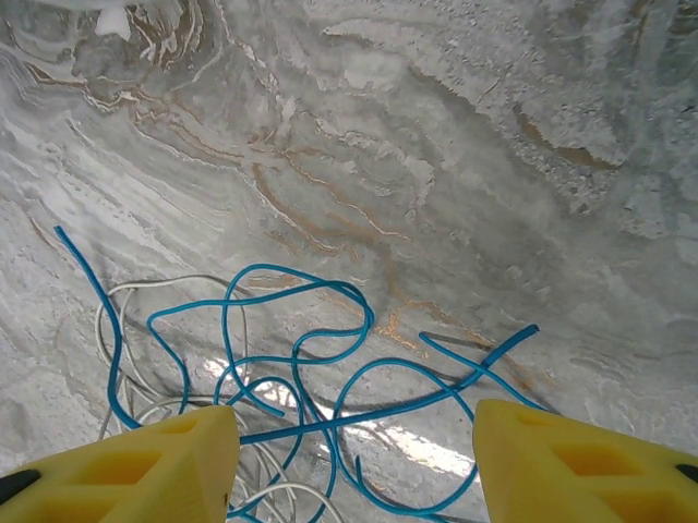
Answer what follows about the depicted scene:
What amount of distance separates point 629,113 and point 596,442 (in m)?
0.115

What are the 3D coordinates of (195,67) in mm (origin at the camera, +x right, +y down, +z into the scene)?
(-69, -86, 187)

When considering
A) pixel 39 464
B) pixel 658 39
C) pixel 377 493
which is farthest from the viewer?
pixel 377 493

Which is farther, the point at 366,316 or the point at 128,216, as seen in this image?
the point at 128,216

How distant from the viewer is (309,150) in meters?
0.172

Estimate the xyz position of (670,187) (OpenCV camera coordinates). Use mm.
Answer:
(102, -24, 135)

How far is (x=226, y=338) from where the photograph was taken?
16.3 centimetres

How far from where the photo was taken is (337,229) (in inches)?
6.67

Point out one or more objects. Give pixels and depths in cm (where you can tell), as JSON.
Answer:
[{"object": "white cable", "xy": [99, 319]}, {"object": "blue cable", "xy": [365, 311]}, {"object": "marble table", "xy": [491, 163], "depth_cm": 15.1}]

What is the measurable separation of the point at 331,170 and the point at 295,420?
0.104 meters

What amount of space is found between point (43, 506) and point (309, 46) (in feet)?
0.548

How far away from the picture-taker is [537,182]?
14.7cm

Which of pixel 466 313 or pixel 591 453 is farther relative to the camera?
pixel 466 313

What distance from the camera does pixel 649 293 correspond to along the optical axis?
0.451 feet

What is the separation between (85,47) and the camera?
0.675 feet

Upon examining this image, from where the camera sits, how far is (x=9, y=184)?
224 millimetres

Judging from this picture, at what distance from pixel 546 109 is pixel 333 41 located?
0.085 metres

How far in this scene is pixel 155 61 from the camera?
7.62 inches
